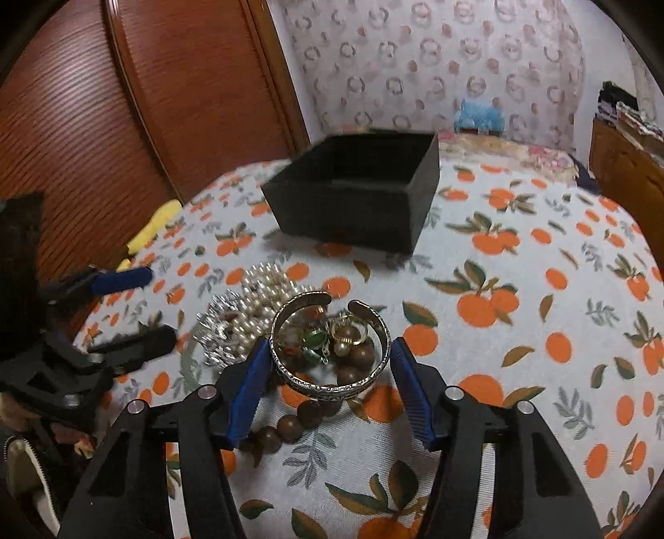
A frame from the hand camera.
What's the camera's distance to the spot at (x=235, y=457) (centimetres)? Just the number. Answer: 11.4
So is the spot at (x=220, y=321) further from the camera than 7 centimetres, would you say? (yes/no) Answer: Yes
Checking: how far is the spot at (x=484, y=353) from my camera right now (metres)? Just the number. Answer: 0.122
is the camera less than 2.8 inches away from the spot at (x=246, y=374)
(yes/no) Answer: No
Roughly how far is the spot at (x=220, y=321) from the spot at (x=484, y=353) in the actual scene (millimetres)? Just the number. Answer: 168
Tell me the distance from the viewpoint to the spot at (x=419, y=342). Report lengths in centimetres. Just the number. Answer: 13.9
